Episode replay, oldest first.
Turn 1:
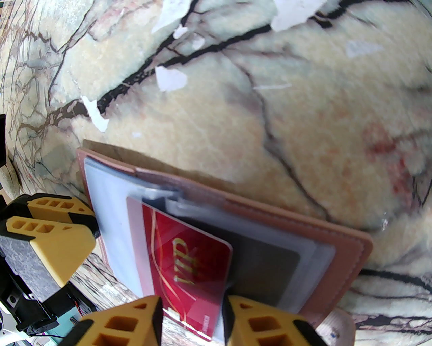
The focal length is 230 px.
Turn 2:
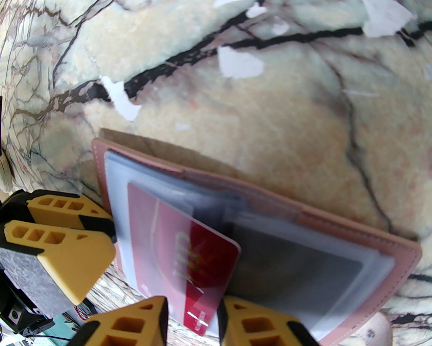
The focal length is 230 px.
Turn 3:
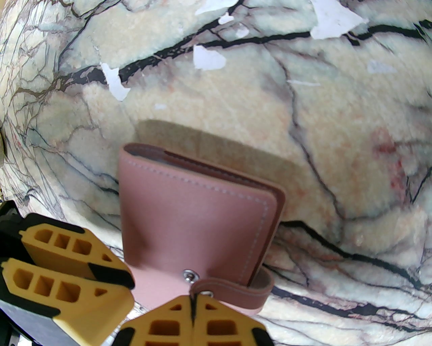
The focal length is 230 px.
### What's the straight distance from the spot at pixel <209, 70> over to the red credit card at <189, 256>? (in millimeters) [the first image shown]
72 millimetres

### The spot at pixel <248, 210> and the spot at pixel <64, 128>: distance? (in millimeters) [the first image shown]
139 millimetres

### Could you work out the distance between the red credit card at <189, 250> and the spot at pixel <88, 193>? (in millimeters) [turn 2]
90 millimetres

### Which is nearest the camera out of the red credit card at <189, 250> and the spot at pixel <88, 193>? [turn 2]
the red credit card at <189, 250>

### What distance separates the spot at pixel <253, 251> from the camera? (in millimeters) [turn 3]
81 millimetres

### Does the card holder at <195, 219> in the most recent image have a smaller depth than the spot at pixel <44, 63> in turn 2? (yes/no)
yes

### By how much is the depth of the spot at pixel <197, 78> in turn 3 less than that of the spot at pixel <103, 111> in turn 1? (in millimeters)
22 millimetres

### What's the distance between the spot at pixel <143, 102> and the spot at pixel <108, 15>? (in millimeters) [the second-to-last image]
52 millimetres

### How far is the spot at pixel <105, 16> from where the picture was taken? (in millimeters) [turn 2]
83 millimetres

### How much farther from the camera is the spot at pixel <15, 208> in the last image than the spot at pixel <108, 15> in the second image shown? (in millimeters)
37 millimetres

